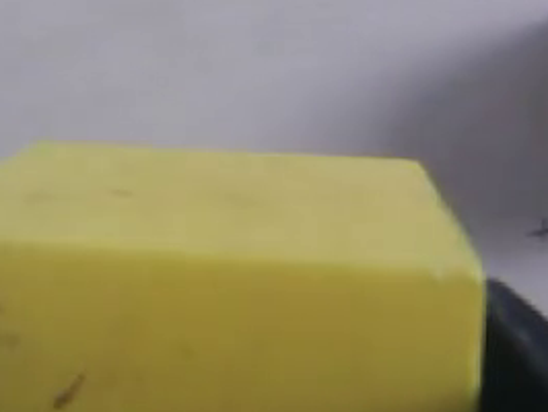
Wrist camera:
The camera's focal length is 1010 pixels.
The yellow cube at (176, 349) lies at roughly 92 mm from the camera.
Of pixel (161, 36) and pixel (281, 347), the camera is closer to pixel (281, 347).
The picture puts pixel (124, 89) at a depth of 288 mm.
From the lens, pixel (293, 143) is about 298 mm away.
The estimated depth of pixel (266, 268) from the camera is 91 mm.
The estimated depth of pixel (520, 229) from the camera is 312 mm.
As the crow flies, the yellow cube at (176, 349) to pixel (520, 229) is 235 mm.
